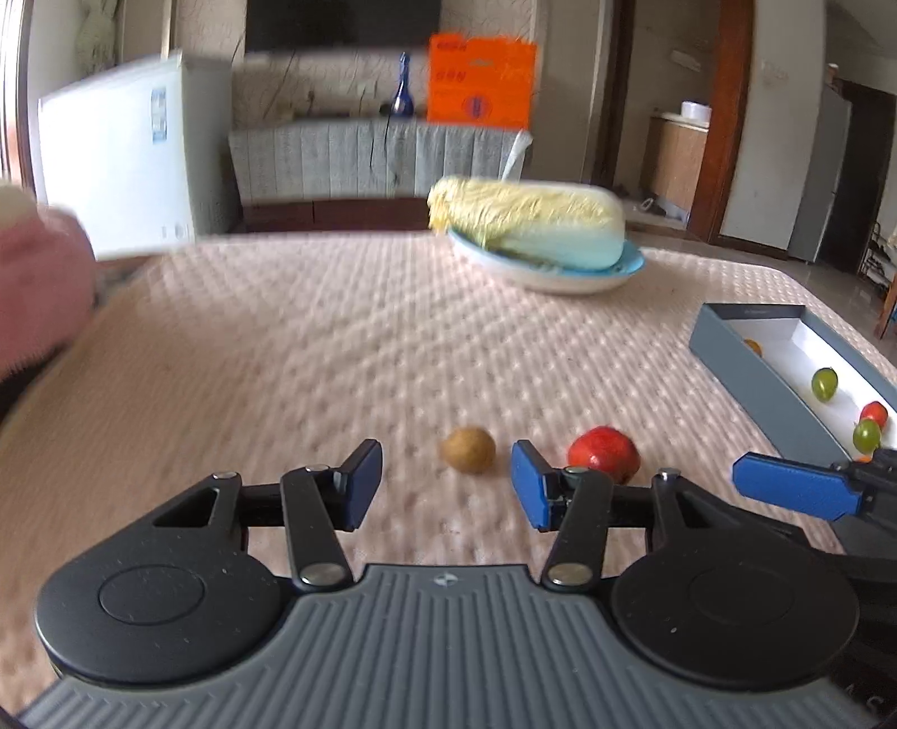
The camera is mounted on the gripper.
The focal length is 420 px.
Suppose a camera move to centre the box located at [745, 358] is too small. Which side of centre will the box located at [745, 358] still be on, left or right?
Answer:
Right.
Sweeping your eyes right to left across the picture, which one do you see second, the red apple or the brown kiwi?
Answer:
The brown kiwi.
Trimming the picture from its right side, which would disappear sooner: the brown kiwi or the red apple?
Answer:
The red apple.
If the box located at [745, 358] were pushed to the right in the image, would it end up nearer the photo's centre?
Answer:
No.
